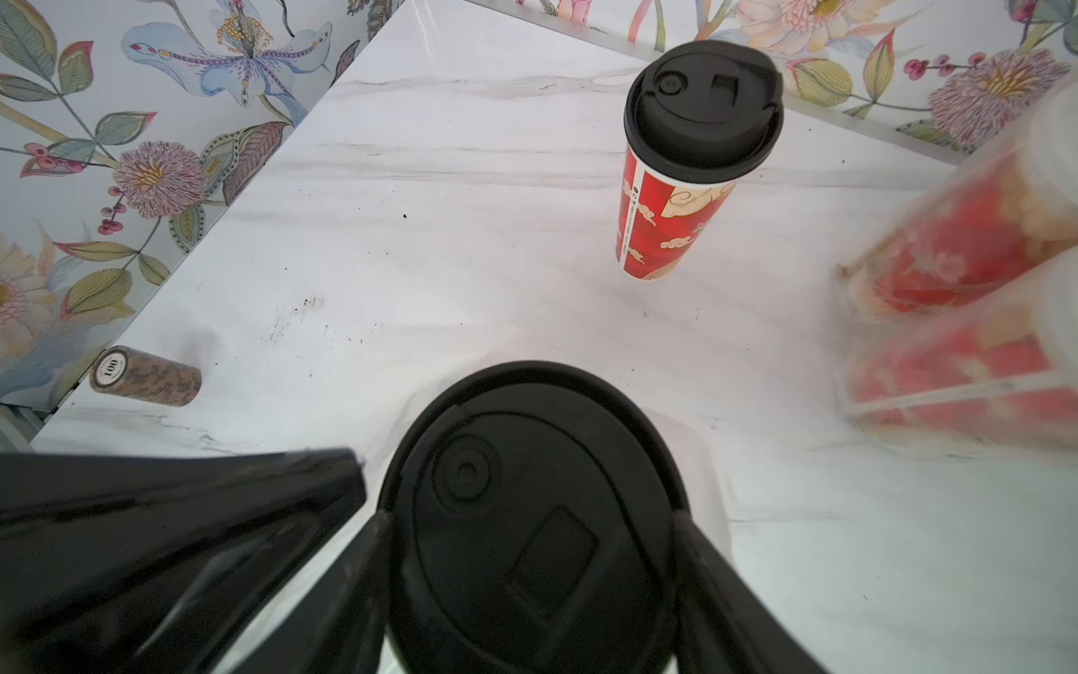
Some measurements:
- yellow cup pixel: no yellow cup visible
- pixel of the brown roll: x=147, y=377
